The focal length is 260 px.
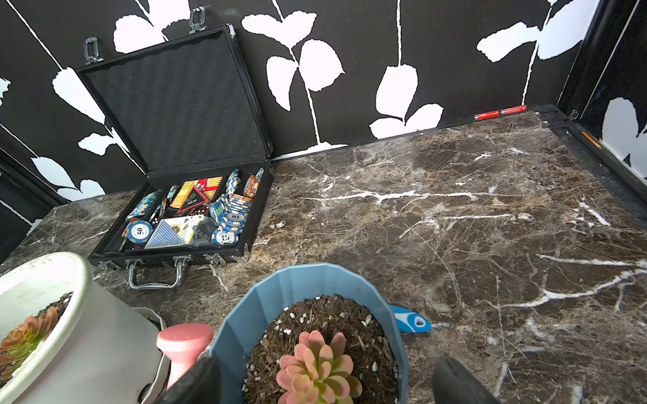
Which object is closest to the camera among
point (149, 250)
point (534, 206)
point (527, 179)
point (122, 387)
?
point (122, 387)

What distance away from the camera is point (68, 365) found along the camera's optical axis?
8.52 inches

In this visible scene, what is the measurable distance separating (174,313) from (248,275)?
113 mm

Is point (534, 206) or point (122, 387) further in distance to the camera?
point (534, 206)

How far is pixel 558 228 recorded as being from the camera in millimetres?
314

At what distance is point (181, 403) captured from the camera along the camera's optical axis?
67 mm

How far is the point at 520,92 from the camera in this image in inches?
18.82

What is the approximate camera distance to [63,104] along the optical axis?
0.52m

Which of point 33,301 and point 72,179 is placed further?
point 72,179

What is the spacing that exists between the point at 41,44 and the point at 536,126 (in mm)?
832

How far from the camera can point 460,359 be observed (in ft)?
0.82

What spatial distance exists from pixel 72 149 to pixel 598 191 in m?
0.94

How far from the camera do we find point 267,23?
0.42 m

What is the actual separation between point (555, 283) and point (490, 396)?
291 mm

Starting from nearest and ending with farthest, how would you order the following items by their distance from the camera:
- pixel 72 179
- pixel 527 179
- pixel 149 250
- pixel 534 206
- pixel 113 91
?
1. pixel 534 206
2. pixel 527 179
3. pixel 149 250
4. pixel 113 91
5. pixel 72 179

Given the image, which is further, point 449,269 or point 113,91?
point 113,91

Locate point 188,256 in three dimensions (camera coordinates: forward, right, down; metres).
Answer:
(0.392, -0.204, 0.078)

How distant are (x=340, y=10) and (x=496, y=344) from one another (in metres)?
0.45

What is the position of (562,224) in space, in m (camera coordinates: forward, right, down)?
(0.316, 0.289, 0.027)

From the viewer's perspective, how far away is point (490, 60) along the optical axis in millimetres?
448

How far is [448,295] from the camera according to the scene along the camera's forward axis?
292 millimetres

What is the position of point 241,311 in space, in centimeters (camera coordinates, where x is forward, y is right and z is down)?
(20.5, -6.6, 8.3)

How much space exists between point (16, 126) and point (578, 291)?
98.0 cm
